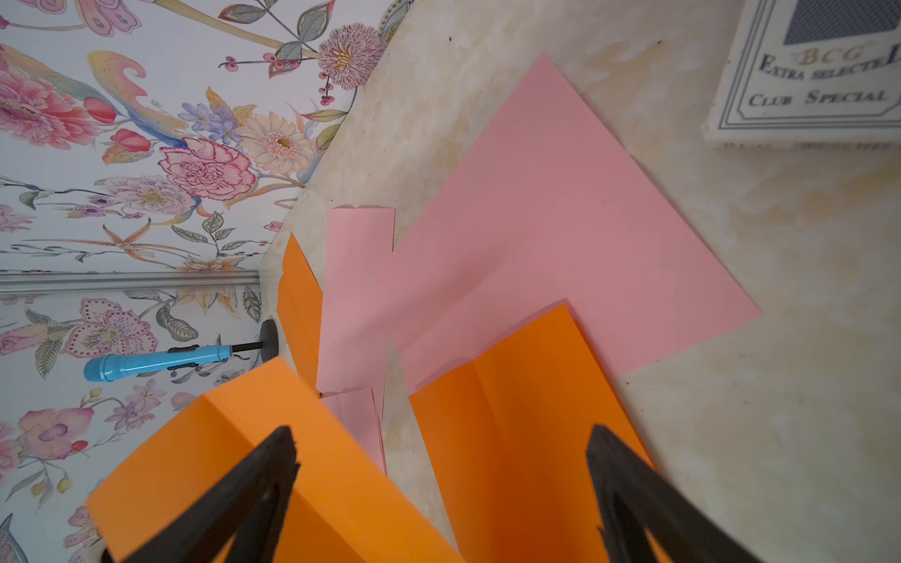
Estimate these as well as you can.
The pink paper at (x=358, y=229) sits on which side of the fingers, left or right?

Confirmed: left.

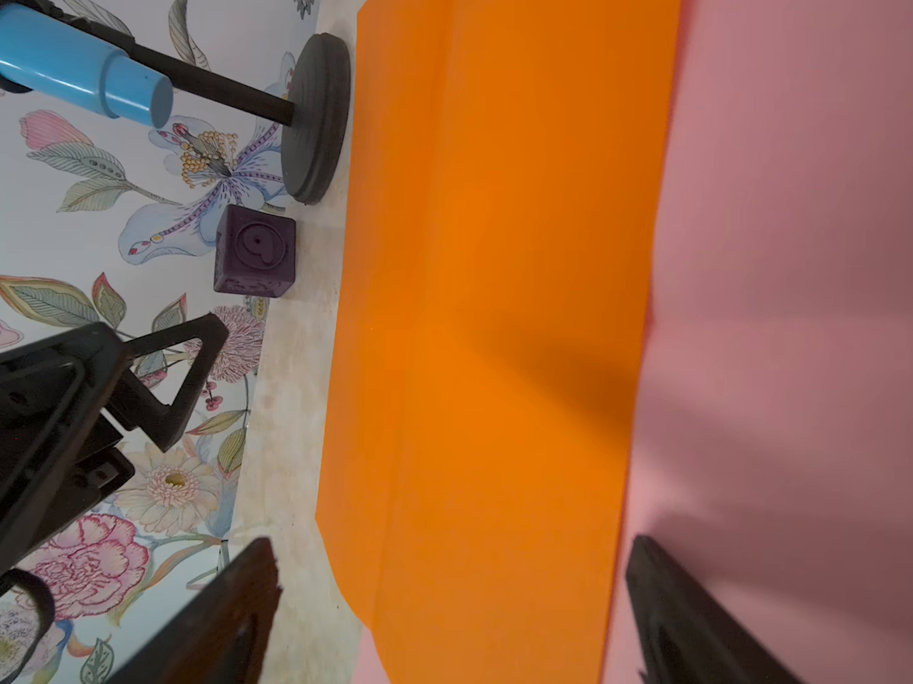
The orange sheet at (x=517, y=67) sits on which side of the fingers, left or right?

Confirmed: right.

